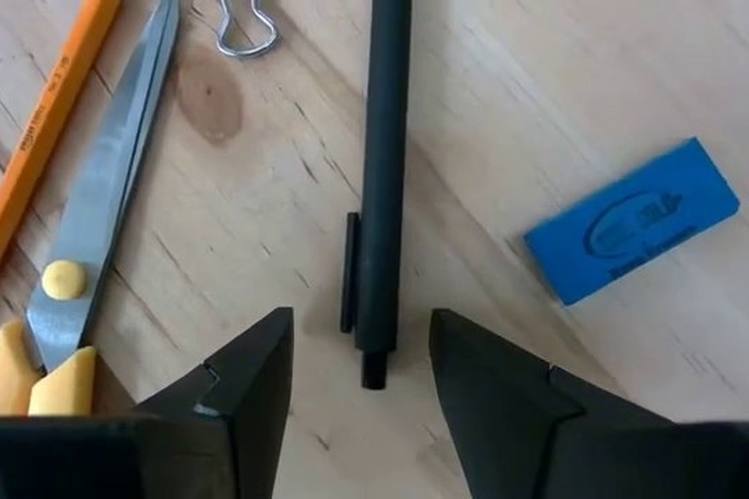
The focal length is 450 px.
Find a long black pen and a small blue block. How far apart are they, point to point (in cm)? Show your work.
Long black pen: pixel (369, 318), depth ≈ 10.5 cm
Small blue block: pixel (670, 200), depth ≈ 10.2 cm
Gap across the image ≈ 7.5 cm
Depth gap = 10.5 - 10.2 = 0.3 cm
Total distance = √(gap across the image² + depth gap²) = √(7.5² + 0.3²) = 7.5 cm
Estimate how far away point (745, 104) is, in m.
0.106
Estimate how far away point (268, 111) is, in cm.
11.4
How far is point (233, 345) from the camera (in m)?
0.082
